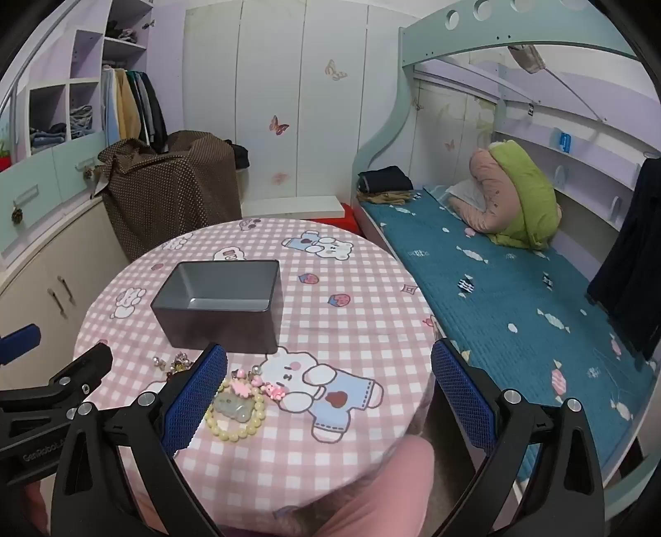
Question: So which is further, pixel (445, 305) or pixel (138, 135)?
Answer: Pixel (138, 135) lies farther out.

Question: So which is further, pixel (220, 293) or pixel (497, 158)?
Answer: Pixel (497, 158) lies farther out.

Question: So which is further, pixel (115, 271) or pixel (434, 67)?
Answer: Pixel (434, 67) lies farther out.

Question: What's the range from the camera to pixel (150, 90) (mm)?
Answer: It's roughly 914 millimetres from the lens.

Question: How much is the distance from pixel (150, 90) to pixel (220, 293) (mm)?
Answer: Roughly 1503 millimetres in a straight line.

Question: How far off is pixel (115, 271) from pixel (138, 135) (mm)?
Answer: About 717 millimetres apart.

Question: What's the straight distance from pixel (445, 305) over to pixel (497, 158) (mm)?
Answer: About 1037 millimetres, straight-line.

